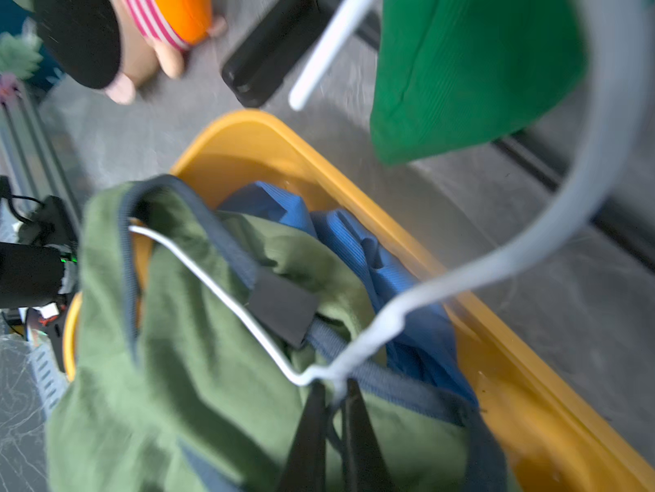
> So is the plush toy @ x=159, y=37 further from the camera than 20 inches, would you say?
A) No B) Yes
A
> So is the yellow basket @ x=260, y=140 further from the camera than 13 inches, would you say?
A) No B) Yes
A
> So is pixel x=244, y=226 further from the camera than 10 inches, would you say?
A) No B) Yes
A
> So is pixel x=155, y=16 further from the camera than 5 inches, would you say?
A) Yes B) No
A
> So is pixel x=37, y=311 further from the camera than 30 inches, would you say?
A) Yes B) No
B
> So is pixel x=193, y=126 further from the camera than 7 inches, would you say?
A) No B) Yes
B
